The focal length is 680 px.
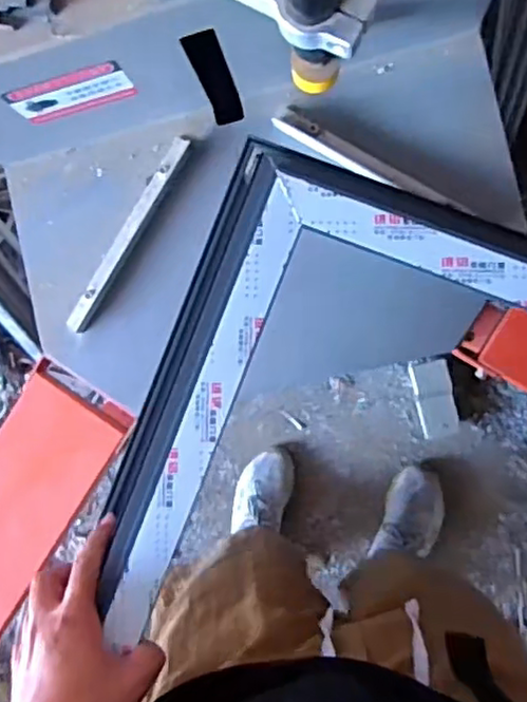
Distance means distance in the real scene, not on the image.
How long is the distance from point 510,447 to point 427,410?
0.633ft

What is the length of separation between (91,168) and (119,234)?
3.18 inches

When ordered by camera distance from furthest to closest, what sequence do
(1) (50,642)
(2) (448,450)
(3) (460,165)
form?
(2) (448,450)
(3) (460,165)
(1) (50,642)

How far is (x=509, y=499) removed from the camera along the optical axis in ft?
4.68

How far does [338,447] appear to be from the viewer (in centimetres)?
146.4

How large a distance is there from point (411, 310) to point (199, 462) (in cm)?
96.4

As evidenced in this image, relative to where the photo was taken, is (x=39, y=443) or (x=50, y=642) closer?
(x=50, y=642)

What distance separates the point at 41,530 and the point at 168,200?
0.38 metres

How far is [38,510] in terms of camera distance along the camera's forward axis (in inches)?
28.30

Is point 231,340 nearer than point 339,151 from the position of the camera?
Yes

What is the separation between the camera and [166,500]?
0.52m

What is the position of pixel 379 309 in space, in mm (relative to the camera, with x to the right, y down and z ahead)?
(236, -85, 1422)

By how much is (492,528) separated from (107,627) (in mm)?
1095

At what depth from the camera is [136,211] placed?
69.5 centimetres

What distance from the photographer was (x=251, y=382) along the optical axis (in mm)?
1449

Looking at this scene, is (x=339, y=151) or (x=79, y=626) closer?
(x=79, y=626)

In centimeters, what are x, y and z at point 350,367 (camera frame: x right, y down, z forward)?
(17.8, 3.5, 144.7)

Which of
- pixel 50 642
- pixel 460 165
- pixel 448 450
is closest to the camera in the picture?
pixel 50 642

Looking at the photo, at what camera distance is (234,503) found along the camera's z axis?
1438mm

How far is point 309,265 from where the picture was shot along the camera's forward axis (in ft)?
4.63

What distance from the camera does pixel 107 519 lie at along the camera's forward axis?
0.57 meters

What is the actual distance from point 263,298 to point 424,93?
0.30 meters

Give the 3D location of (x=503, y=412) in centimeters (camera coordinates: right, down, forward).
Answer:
(47.9, 12.3, 142.1)
